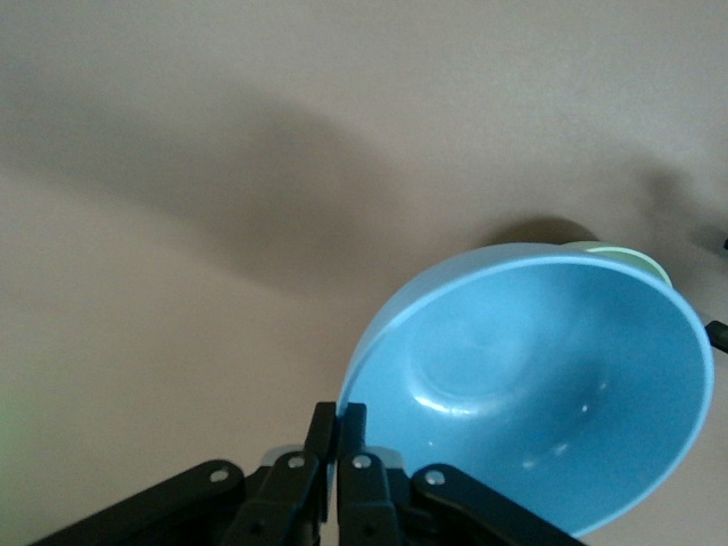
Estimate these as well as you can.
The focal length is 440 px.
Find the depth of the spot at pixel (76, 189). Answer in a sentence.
The distance between the lens and the spot at pixel (76, 189) is 32.5 cm.

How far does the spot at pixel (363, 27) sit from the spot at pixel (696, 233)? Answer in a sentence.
The 3D distance between the spot at pixel (696, 233) and the spot at pixel (363, 27) comes to 31.3 cm.

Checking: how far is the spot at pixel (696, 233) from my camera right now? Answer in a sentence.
The camera sees the spot at pixel (696, 233) at a depth of 36.2 cm.

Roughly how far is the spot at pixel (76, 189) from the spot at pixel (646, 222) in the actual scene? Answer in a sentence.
The spot at pixel (76, 189) and the spot at pixel (646, 222) sit about 44.5 cm from each other.

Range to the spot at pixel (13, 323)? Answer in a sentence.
From where the picture was taken, the spot at pixel (13, 323) is about 37.3 cm away.

